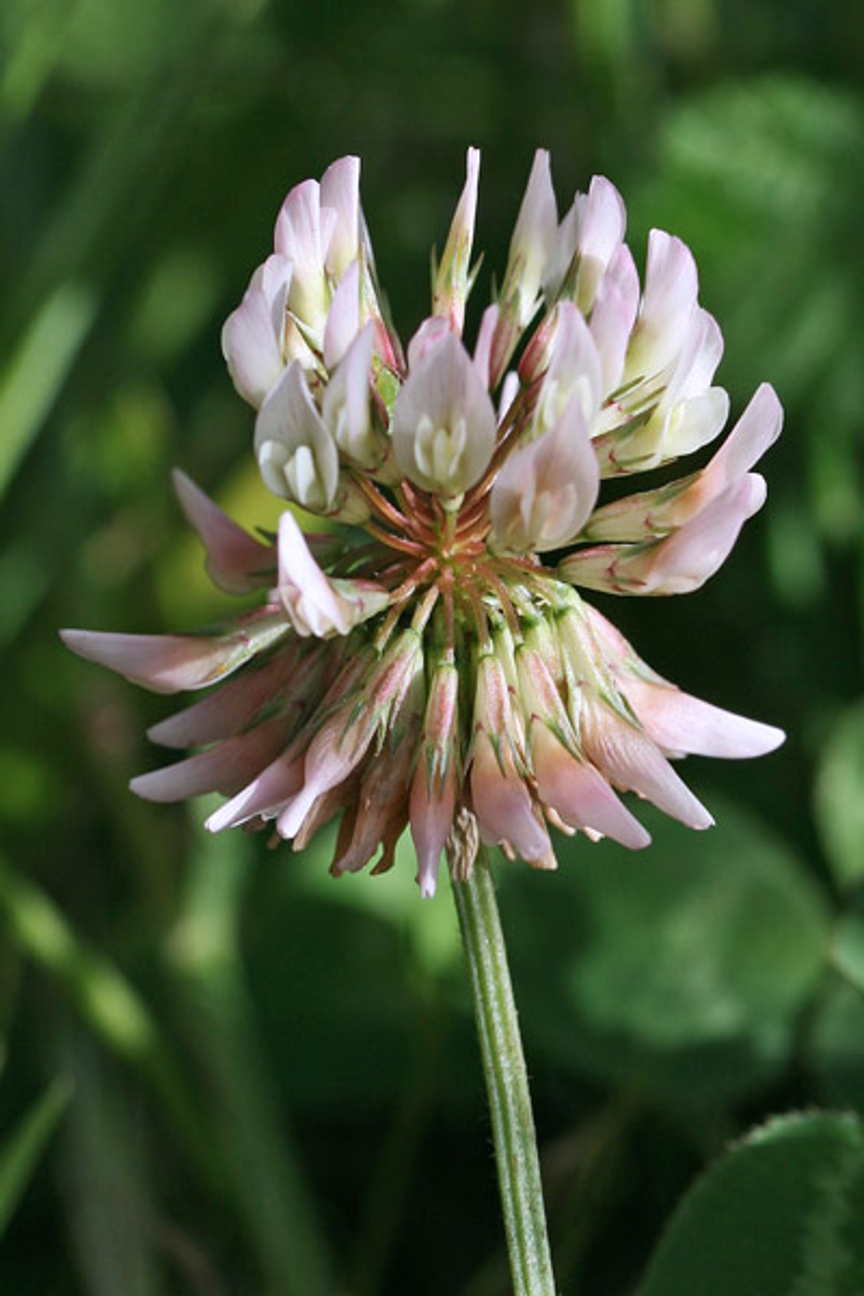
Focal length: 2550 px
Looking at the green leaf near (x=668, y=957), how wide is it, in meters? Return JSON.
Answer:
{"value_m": 0.012}
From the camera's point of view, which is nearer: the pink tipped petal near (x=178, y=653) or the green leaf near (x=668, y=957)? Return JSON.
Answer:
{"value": "pink tipped petal"}
